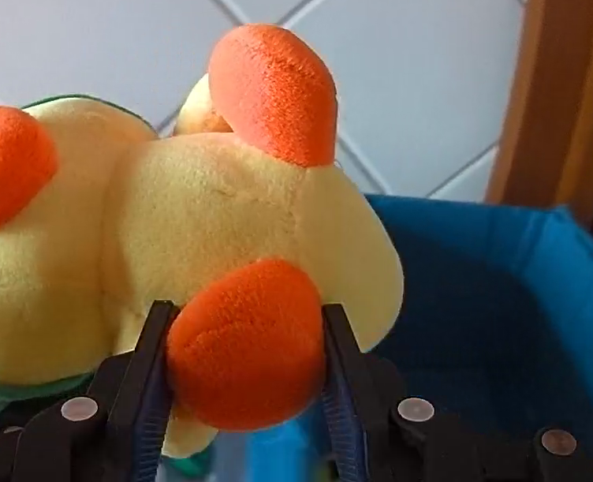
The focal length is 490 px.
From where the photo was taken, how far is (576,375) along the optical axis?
0.509 meters

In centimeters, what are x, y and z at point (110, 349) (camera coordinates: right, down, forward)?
(-4.8, 3.0, 11.9)

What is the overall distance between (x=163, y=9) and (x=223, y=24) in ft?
0.320

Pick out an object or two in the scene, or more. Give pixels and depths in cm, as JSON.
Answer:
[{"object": "blue fabric container", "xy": [574, 322], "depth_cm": 53.2}]

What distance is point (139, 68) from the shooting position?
0.710 meters

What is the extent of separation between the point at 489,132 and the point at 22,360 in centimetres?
85.5

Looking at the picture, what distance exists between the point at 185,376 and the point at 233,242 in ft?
0.106

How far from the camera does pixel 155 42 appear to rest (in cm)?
69.2

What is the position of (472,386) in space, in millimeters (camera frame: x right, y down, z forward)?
(278, 231, 707)

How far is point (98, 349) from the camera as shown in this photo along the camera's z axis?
0.118 metres

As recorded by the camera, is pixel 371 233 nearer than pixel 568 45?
Yes

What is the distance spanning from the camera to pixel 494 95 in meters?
0.783

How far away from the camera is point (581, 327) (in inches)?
20.37

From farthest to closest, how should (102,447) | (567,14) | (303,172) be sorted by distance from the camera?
(567,14), (303,172), (102,447)

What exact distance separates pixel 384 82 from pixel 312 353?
728 millimetres

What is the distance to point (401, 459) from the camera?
73mm

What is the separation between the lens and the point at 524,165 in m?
0.738

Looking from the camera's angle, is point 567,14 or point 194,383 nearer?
point 194,383
